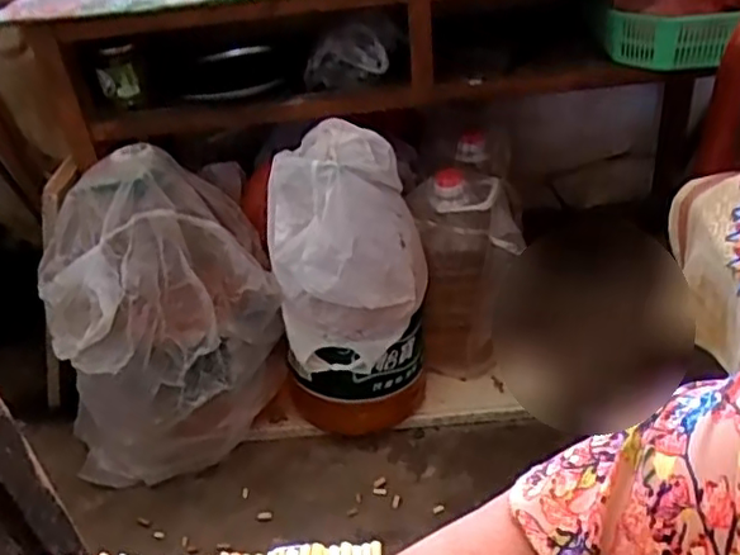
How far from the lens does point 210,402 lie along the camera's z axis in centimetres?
104.7

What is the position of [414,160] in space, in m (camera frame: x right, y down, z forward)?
(0.083, -0.215, 1.294)

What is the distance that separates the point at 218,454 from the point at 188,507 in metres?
0.096

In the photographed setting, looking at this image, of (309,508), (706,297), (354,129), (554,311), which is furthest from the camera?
(554,311)

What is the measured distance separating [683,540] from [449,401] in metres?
0.947

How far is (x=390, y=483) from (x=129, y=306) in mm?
472

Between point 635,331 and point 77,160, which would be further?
point 635,331

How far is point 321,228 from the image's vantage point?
3.006 ft

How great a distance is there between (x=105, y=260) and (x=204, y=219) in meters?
0.141

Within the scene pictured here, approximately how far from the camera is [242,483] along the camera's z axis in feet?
3.608

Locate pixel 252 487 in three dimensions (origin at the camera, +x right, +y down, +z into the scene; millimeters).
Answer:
(-181, 323, 1085)

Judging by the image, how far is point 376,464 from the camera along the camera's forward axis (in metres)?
1.115

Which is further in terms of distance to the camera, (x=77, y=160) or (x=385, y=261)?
(x=77, y=160)

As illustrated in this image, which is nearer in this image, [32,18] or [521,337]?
[32,18]

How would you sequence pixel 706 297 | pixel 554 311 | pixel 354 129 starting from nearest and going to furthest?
pixel 706 297, pixel 354 129, pixel 554 311

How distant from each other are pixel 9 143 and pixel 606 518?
60.70 inches

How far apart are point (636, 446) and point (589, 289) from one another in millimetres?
1012

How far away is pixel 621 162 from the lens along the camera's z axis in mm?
1709

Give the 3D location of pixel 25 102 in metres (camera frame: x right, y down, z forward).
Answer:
(-0.746, -0.381, 1.527)

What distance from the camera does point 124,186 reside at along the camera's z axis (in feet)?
2.957

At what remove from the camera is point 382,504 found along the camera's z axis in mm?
1038

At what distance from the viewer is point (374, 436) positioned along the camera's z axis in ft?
3.741

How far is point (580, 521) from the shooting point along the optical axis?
258 millimetres
